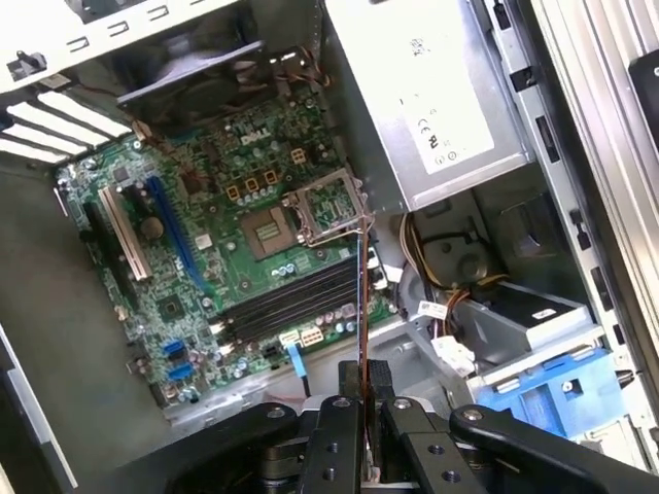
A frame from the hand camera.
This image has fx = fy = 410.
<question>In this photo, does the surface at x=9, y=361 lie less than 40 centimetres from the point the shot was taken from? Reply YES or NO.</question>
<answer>YES</answer>
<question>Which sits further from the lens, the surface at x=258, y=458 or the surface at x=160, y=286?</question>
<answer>The surface at x=160, y=286</answer>
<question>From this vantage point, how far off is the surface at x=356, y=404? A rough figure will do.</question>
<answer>12 centimetres</answer>
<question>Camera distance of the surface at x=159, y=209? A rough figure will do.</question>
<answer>37 centimetres</answer>
